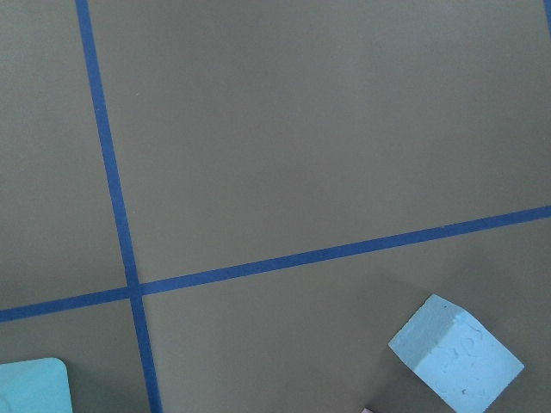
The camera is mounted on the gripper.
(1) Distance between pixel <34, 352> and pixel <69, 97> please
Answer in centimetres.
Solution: About 21.7 cm
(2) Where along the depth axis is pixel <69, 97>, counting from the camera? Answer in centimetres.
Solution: About 33.8 cm
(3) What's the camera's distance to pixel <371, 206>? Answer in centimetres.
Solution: About 34.7 cm
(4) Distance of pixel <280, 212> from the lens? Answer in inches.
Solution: About 13.6 in
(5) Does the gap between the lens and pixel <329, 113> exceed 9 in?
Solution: Yep
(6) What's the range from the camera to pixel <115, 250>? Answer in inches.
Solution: About 13.3 in
